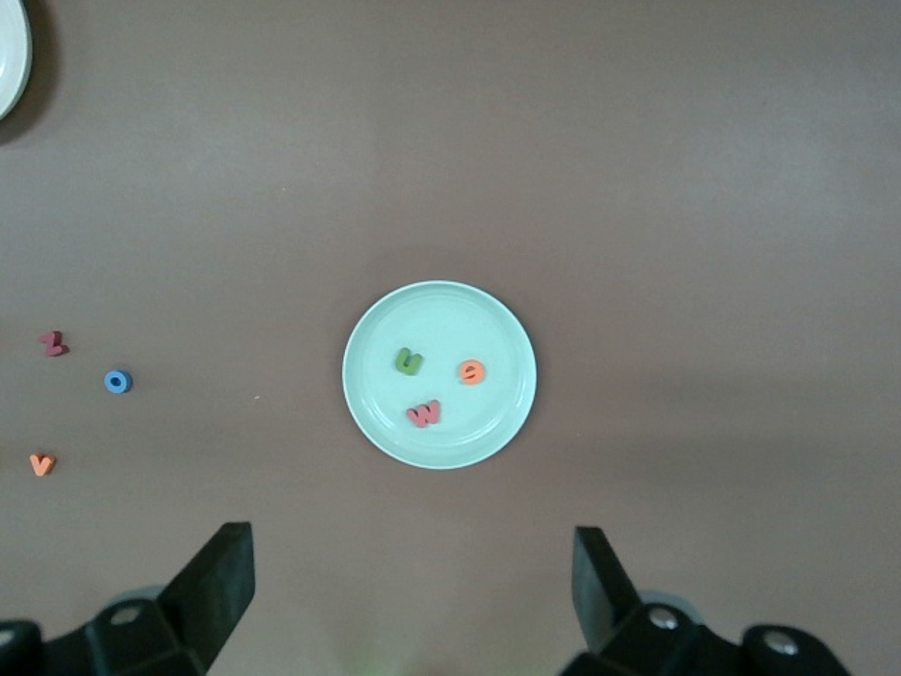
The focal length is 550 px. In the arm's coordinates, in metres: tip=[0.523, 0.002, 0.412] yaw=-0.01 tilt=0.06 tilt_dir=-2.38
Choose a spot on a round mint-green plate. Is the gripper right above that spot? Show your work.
Round mint-green plate: at (448, 323)
Spot straight below the gripper: (456, 335)
Error right in the image ≈ -0.008 m
Error up in the image ≈ 0.013 m
Image right, in the arm's axes = (cos(yaw), sin(yaw)) = (cos(-0.01), sin(-0.01)) = (1.000, -0.010)
Image up, in the arm's axes = (-sin(yaw), cos(yaw)) = (0.010, 1.000)
Move = error right × image right + error up × image up = -0.008 × (1.000, -0.010) + 0.013 × (0.010, 1.000) = (-0.008, 0.013) m
Goal = tip + move = (0.523, 0.002) + (-0.008, 0.013) = (0.515, 0.015) m
Length of the move = √((-0.008)² + 0.013²) = 0.015 m
Lined up (within 0.02 m)? 0.015 < 0.02, so yes
